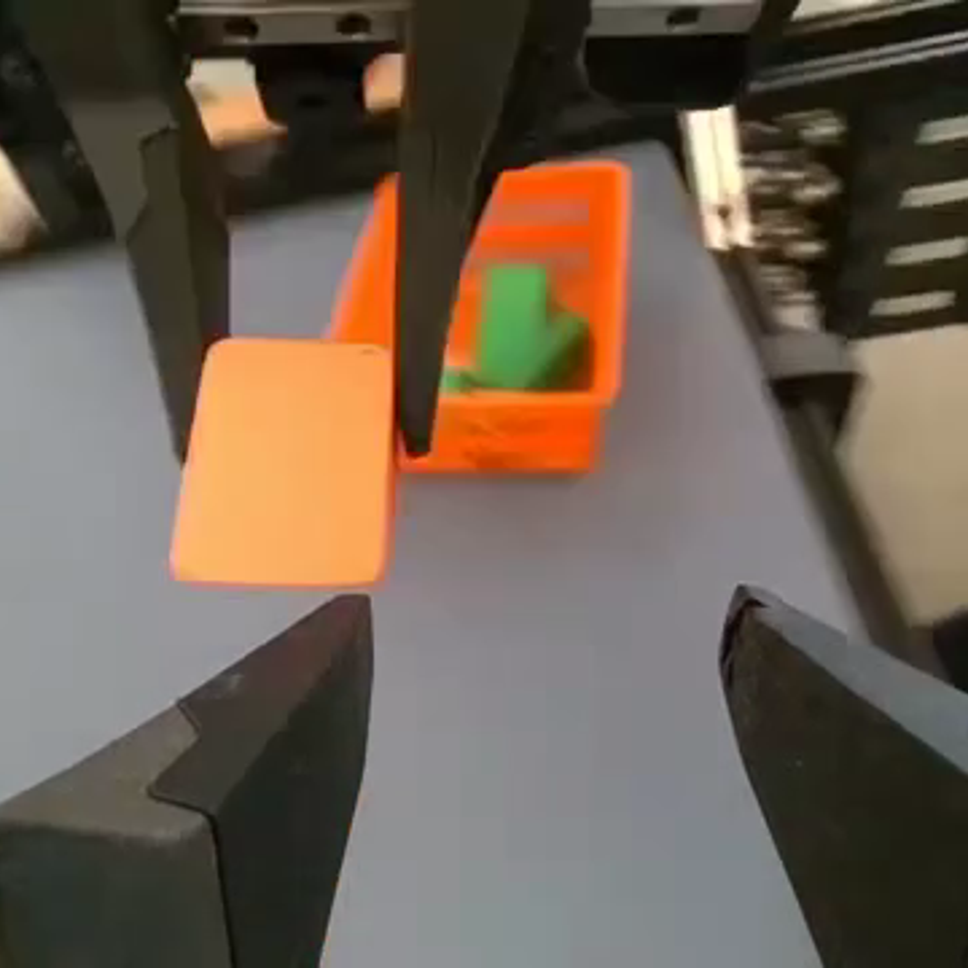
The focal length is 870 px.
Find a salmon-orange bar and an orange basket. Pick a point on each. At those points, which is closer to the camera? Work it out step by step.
Salmon-orange bar: pixel (289, 461), depth ≈ 12.8 cm
Orange basket: pixel (509, 431), depth ≈ 33.6 cm
Compare the depths: 12.8 < 33.6
Closer to the camera: salmon-orange bar
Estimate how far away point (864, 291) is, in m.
0.589
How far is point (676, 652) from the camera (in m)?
0.306
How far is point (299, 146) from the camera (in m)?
0.515
